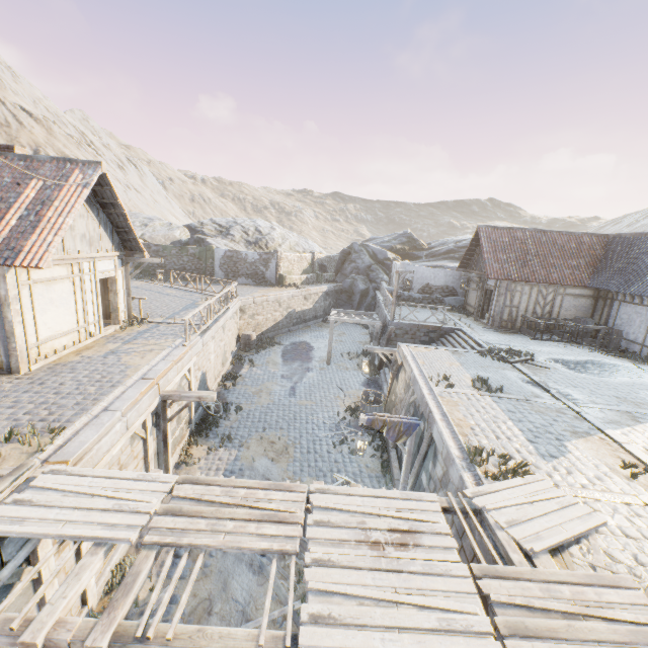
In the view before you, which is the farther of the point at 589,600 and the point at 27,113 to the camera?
the point at 27,113

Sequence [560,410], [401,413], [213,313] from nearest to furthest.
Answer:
[560,410]
[401,413]
[213,313]

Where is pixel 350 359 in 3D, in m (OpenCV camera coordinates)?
(1.79, 2.40, 21.67)

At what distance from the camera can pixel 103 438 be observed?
21.1 ft

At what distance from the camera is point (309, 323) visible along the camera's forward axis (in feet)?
98.4

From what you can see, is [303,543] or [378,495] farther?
[303,543]

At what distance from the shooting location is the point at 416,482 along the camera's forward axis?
8891 millimetres

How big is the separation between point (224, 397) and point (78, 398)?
775cm

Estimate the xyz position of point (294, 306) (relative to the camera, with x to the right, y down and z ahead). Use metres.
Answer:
(-2.54, -1.50, 27.52)

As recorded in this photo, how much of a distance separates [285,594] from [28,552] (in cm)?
483

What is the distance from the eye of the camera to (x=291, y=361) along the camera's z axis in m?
20.5

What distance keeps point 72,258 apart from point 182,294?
12.2 m

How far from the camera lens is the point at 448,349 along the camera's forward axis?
14344 millimetres

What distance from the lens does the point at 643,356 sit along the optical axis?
1503 centimetres

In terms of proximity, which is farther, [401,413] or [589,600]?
[401,413]

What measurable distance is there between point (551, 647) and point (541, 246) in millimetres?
21139

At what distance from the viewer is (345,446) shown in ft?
40.5

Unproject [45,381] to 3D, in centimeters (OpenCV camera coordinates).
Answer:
(-737, 151, 856)

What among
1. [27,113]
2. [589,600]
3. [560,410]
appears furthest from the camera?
[27,113]

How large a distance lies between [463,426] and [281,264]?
80.7ft

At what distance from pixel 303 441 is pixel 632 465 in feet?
30.4

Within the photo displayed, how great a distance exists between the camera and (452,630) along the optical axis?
11.1 ft

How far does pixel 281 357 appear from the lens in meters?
21.1
